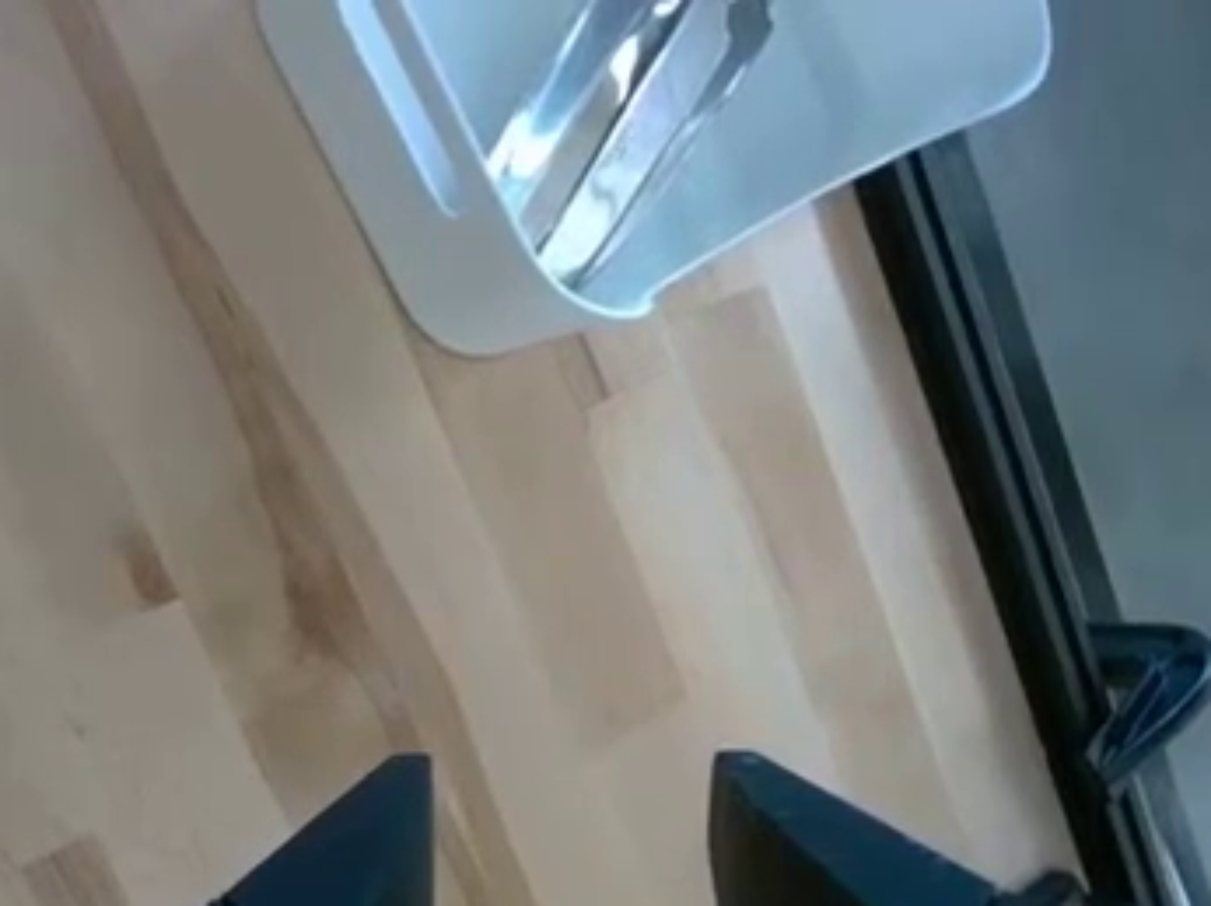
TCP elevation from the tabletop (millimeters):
204
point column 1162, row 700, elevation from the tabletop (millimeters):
32
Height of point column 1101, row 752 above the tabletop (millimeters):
25
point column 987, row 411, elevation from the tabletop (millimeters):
17
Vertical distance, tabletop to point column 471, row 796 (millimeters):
0
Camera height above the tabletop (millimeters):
297
